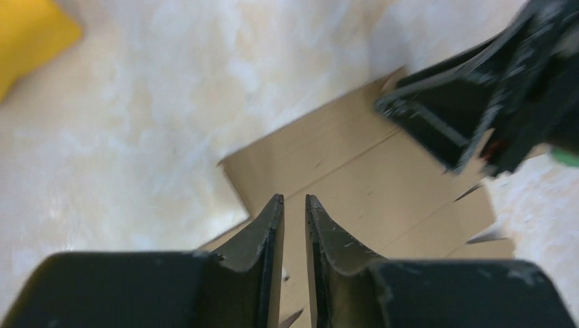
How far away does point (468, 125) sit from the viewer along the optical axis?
0.574 ft

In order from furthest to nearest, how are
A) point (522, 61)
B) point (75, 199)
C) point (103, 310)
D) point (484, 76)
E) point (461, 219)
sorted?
1. point (461, 219)
2. point (75, 199)
3. point (484, 76)
4. point (522, 61)
5. point (103, 310)

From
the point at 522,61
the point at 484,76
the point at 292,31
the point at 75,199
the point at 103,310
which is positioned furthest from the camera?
the point at 292,31

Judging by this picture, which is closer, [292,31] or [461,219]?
[292,31]

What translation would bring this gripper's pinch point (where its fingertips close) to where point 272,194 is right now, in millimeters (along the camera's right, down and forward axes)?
(-17, 4, 75)

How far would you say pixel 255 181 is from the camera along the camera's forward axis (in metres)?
0.219

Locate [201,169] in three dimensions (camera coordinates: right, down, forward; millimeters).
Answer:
(-65, 4, 205)

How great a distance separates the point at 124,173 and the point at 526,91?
0.238 m

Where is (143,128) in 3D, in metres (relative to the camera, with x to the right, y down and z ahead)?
(-0.098, -0.023, 0.190)

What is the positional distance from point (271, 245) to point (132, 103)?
0.153 metres

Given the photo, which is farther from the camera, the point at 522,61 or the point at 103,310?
the point at 522,61

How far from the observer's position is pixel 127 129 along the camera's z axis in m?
0.187

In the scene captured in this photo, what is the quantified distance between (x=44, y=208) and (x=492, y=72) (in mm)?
266

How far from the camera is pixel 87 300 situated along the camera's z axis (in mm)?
30

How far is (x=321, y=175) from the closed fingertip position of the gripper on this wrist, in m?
0.090

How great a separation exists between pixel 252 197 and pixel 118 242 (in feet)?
0.306

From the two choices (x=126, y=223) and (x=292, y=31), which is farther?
(x=292, y=31)

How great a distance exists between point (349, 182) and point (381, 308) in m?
0.219

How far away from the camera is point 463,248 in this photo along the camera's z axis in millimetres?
299

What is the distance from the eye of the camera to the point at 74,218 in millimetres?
183

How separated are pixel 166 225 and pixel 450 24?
0.953 feet

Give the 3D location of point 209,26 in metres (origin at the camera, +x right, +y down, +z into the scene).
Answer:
(-0.057, -0.092, 0.196)

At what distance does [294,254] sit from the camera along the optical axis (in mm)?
237

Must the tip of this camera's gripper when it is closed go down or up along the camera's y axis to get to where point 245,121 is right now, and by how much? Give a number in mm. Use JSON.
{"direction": "up", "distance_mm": 50}

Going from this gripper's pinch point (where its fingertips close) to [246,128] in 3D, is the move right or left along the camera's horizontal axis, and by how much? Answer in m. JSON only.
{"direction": "left", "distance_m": 0.035}

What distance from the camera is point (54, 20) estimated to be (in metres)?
0.138

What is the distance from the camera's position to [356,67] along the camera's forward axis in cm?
23.6
